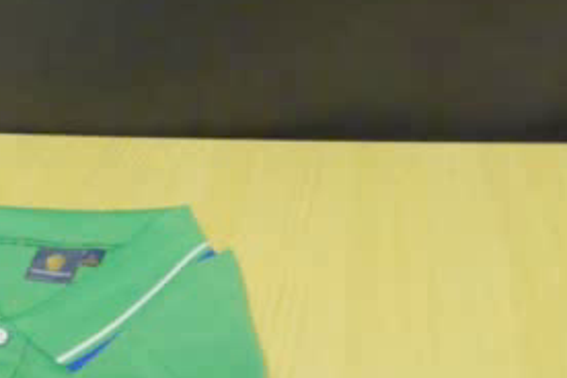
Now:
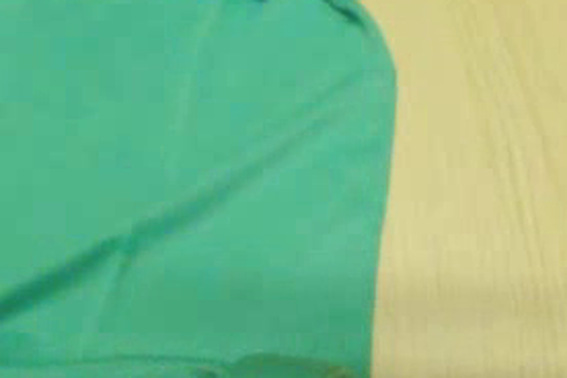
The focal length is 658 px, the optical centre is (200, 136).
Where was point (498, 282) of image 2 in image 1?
out of view
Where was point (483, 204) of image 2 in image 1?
out of view
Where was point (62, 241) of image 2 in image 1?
out of view
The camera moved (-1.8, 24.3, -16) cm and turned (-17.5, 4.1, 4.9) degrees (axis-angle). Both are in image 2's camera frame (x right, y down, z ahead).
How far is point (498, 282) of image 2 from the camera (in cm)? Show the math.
In image 1: out of view, so can't triangulate
Estimated depth ≈ 20.7 cm
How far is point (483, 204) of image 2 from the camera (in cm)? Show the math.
In image 1: out of view, so can't triangulate
Estimated depth ≈ 23.1 cm
